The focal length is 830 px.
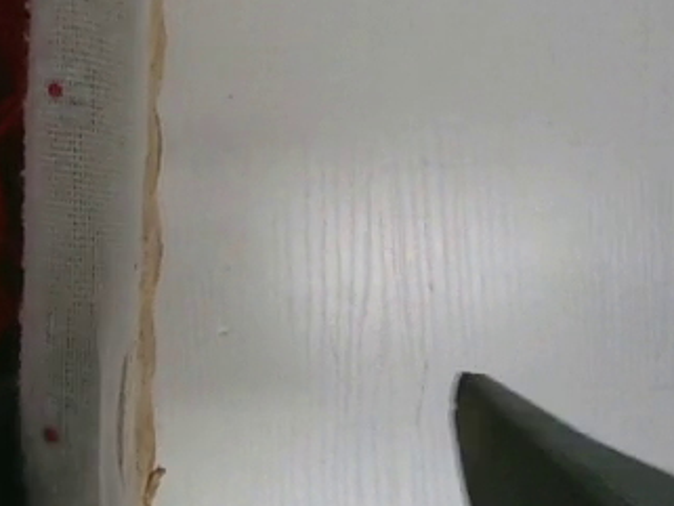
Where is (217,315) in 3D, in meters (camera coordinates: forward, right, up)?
(0.295, -0.043, -0.023)

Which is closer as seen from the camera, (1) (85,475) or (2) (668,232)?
(1) (85,475)

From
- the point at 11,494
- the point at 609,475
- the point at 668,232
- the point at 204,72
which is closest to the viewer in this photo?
the point at 609,475

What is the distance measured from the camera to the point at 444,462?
0.32 meters

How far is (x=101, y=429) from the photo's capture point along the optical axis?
0.378 ft

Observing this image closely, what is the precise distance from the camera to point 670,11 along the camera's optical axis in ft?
1.05

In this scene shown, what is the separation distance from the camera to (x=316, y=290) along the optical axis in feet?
0.99

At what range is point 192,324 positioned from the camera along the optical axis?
0.962 feet

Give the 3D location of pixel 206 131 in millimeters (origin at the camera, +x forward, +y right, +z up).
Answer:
(289, -46, 43)

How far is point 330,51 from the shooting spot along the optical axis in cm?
29.5

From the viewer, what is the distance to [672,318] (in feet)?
1.08

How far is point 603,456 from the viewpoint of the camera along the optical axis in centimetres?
10.4

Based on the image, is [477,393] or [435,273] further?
[435,273]

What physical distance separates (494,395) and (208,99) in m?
0.19

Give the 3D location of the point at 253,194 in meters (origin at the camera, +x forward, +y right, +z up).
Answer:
(0.294, -0.030, 0.021)

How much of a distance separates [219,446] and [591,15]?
0.21 metres

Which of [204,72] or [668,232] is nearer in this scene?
[204,72]

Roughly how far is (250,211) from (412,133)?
6.5 centimetres

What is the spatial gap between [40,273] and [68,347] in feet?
0.04

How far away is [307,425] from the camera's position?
0.999 feet

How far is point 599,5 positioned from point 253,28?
0.416ft

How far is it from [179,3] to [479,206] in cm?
13.0

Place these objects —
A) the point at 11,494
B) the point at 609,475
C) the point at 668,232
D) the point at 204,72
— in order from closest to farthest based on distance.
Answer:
the point at 609,475, the point at 11,494, the point at 204,72, the point at 668,232
